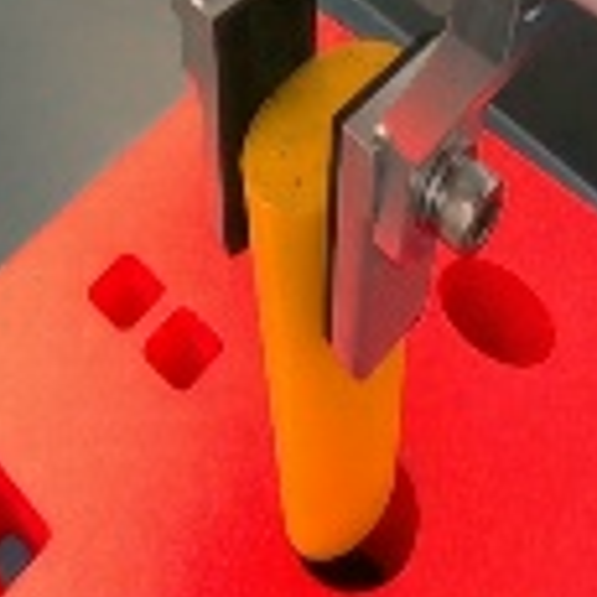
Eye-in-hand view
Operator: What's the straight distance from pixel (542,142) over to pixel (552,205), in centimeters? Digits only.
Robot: 9.0
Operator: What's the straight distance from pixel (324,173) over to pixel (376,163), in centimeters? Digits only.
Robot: 2.3
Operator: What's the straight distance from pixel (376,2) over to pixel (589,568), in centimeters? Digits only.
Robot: 24.5
